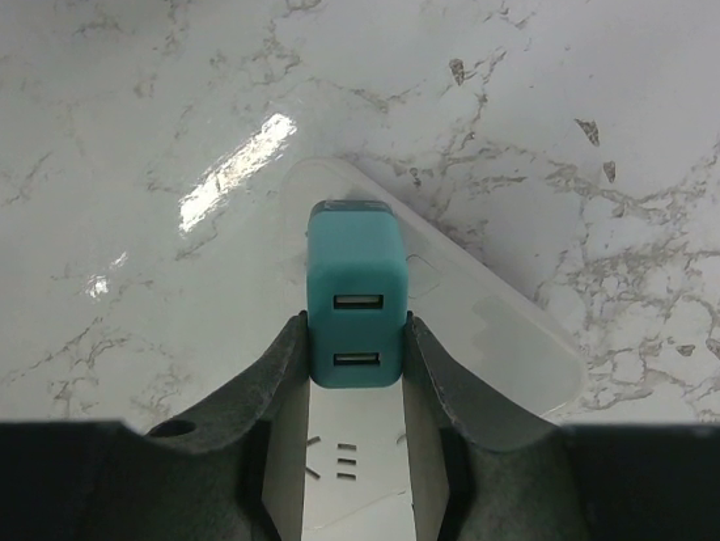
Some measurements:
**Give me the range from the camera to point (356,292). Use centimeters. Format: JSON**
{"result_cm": 13.2}

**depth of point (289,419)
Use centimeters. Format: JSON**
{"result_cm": 8.9}

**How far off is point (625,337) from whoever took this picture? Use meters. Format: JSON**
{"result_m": 0.234}

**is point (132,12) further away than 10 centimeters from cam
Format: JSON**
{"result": true}

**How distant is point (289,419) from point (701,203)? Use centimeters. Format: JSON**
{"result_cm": 21.9}

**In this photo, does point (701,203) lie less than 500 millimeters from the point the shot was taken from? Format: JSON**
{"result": true}

